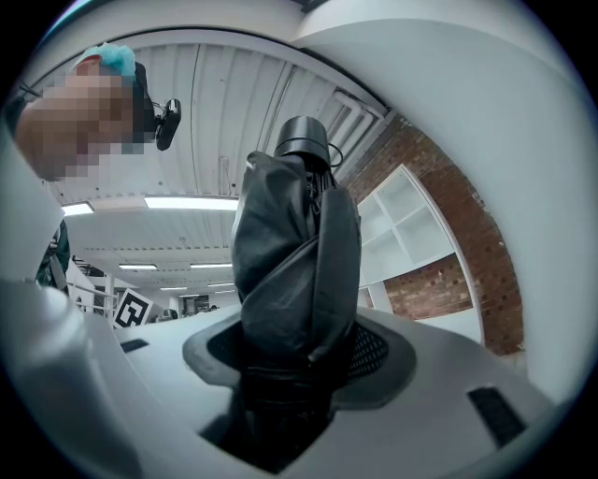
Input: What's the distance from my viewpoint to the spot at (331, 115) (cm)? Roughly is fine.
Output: 127 cm.
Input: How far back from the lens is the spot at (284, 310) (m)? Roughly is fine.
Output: 0.07 m.
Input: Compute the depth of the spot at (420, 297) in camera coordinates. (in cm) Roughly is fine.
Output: 90 cm.
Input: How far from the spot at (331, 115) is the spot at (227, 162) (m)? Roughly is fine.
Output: 1.33 m.
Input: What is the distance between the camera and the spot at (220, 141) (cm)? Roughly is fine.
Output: 125 cm.
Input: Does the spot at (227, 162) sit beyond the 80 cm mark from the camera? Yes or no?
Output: Yes.
